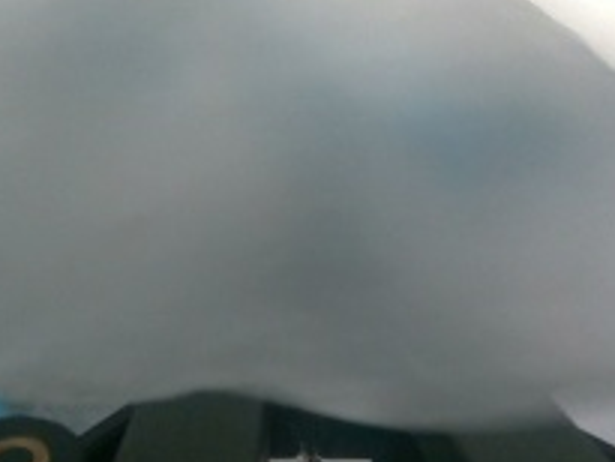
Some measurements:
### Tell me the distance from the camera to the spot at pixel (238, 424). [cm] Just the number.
6

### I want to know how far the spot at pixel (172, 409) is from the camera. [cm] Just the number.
6

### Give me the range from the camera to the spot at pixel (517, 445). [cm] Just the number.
6

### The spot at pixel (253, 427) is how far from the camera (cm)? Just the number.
6

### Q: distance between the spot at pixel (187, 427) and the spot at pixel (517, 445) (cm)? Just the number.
3

